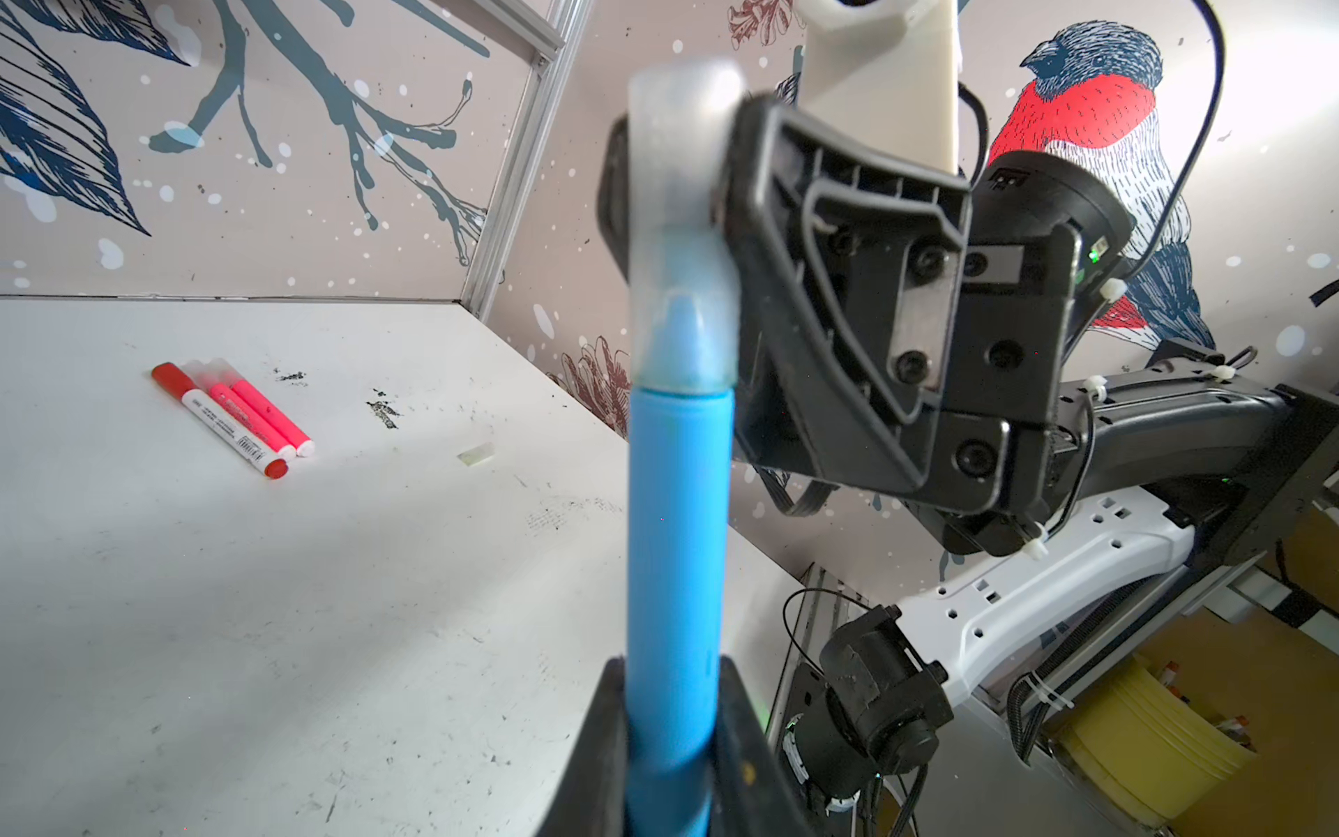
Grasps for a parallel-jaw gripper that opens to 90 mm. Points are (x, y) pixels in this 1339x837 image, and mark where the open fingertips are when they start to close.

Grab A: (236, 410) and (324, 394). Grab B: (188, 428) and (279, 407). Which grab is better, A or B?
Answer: B

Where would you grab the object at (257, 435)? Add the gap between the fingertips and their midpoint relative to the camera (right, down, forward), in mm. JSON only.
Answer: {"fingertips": [[171, 421], [297, 417]], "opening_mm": 82, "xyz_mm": [-372, 9, 409]}

